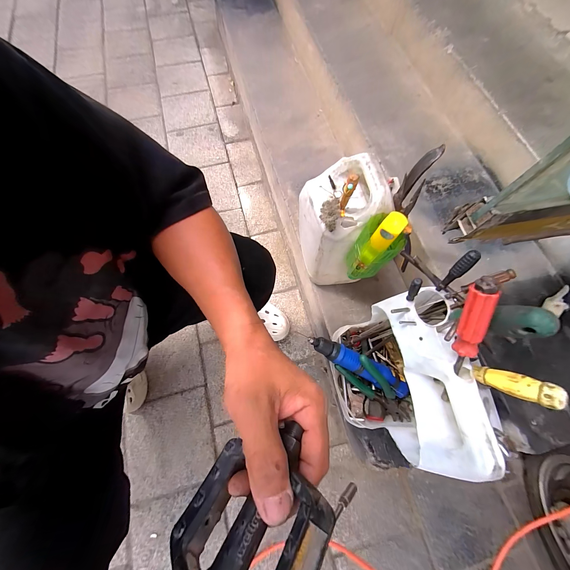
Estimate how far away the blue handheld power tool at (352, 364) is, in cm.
51.6
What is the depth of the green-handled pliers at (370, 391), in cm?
53.4
